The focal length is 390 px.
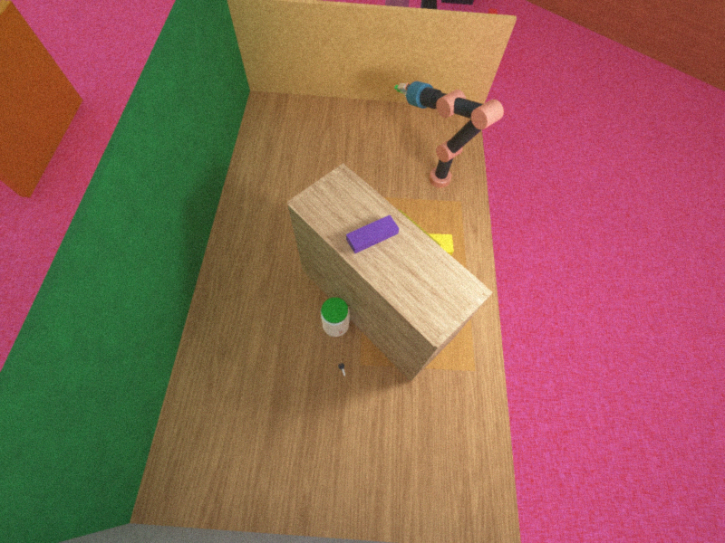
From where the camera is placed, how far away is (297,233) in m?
1.10

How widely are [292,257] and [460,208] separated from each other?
0.66 meters

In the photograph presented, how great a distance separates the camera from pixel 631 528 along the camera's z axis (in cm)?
169.7

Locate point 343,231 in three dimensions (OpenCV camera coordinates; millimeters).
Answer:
(-46, -100, 976)

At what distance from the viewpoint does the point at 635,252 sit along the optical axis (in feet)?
7.59

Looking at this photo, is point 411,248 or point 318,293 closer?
point 411,248

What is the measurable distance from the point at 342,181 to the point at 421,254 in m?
0.29

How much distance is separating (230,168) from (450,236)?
2.894 feet

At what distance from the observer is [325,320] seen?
1.14 metres

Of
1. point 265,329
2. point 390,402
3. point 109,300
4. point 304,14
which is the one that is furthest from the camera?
point 304,14

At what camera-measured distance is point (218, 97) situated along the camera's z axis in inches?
54.41

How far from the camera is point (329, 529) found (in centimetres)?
102.0

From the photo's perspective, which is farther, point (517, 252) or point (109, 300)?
point (517, 252)

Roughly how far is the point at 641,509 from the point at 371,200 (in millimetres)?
1863

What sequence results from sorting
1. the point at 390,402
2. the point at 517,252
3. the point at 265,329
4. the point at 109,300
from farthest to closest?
the point at 517,252
the point at 265,329
the point at 390,402
the point at 109,300

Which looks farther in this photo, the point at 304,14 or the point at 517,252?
the point at 517,252

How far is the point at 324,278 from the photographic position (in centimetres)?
118.9

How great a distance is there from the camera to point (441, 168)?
1454mm

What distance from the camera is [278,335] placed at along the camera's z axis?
124.4cm

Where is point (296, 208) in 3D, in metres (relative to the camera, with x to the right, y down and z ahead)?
(-0.167, -0.160, 1.000)

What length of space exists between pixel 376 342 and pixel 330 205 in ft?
1.48

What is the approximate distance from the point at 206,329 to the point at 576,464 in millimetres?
1725

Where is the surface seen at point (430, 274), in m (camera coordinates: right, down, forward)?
(0.162, 0.008, 0.931)
